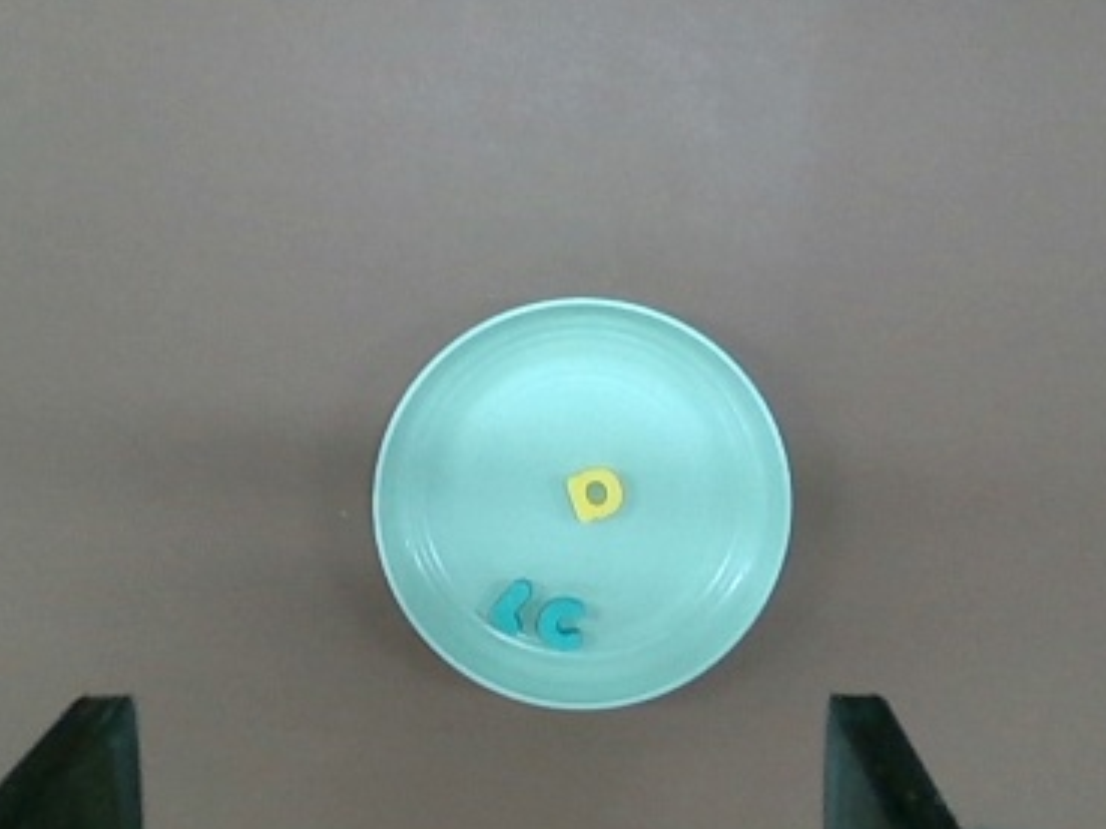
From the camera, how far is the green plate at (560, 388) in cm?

56.6

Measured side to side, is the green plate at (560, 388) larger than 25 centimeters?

Nope

